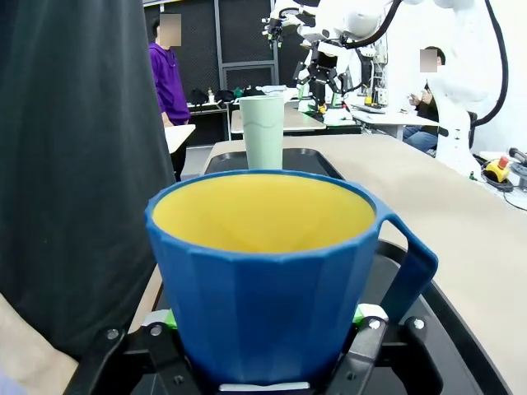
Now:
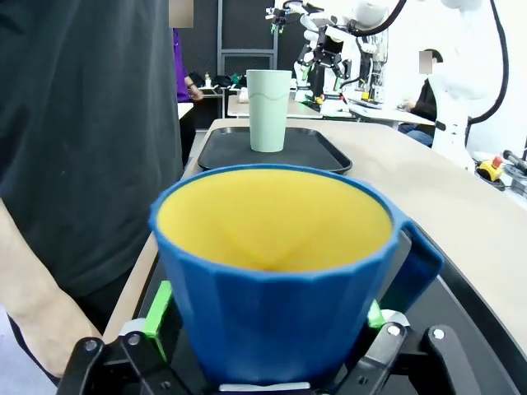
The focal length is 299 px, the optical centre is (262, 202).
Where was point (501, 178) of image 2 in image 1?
[509, 177]
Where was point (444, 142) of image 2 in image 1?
[447, 148]
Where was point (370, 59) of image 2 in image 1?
[371, 62]
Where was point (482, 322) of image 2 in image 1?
[473, 361]
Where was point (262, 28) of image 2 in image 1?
[261, 39]
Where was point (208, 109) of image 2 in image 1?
[214, 123]
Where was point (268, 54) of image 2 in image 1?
[269, 65]
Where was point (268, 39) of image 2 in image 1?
[267, 49]
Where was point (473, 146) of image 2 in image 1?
[481, 144]
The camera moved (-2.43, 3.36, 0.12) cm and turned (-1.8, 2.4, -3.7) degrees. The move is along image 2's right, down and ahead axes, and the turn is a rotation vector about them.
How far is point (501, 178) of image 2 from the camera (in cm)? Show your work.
Same point in image 1: (509, 177)
Lens distortion: too large to triangulate
Estimated depth: about 90.8 cm
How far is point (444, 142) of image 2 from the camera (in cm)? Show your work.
Same point in image 1: (447, 148)
Lens distortion: too large to triangulate
Estimated depth: about 82.9 cm
